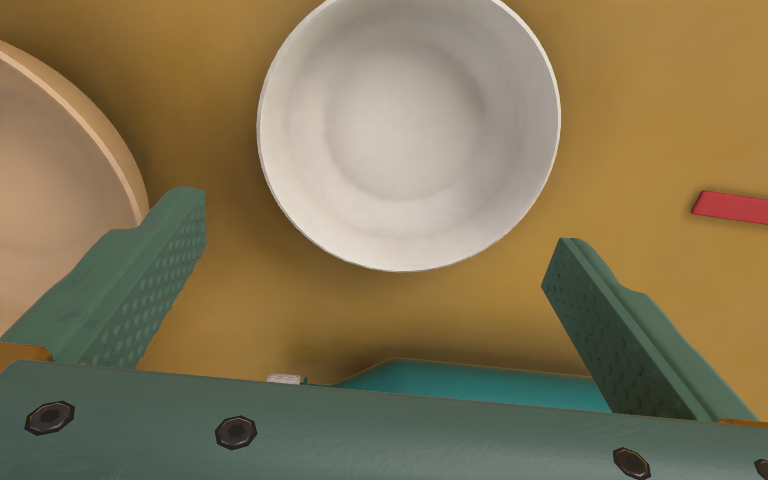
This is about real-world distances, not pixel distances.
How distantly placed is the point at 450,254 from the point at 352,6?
99 millimetres

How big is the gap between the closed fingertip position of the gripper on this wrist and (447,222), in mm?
59

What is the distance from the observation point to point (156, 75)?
184 mm

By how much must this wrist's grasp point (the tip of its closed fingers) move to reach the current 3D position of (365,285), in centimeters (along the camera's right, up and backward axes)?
(-0.9, -2.2, -8.3)

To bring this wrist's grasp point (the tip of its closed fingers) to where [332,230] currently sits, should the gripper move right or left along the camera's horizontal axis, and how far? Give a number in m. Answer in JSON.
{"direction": "left", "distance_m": 0.021}

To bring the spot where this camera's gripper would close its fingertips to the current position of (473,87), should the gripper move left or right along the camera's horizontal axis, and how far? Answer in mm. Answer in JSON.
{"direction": "right", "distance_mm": 34}

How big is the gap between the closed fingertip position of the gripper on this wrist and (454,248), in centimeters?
5.3

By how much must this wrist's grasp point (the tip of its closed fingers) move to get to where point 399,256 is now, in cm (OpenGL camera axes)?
(0.6, -0.7, -4.6)

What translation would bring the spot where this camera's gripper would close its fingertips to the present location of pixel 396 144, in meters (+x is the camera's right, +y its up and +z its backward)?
(0.005, 0.039, -0.041)

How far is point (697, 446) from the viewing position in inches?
2.61

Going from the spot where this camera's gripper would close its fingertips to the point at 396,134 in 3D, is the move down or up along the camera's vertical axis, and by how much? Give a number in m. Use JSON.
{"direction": "up", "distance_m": 0.043}

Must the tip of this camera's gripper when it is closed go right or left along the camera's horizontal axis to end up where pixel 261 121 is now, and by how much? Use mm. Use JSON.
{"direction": "left", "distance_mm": 42}

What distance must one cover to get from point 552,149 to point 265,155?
10.3 centimetres

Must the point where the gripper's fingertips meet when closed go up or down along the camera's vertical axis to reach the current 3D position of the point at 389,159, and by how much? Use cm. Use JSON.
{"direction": "up", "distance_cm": 3.4}

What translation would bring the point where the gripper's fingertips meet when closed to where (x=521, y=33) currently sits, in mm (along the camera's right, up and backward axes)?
(44, 67, 0)

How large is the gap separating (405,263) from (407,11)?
9.4 cm

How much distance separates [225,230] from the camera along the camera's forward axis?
0.716ft

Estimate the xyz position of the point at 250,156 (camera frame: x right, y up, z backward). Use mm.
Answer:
(-56, 35, -201)

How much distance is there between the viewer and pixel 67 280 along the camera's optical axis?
0.10 metres

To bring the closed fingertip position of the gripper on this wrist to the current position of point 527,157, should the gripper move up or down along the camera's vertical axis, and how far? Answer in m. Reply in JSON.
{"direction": "up", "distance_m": 0.032}
